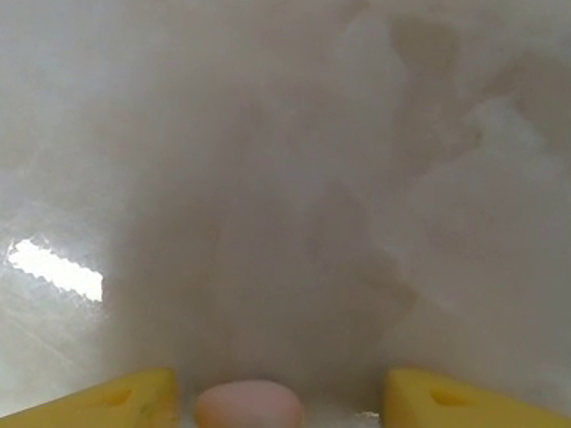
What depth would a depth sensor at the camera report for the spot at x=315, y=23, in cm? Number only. 8.0
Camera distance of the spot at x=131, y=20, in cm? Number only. 8.1
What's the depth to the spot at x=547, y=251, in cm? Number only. 8.7
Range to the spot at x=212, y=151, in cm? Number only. 8.6
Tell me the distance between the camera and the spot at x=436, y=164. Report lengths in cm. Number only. 8.5
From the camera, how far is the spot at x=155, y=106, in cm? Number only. 8.5
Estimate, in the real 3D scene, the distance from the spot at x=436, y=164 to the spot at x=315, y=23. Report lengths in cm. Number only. 2.7
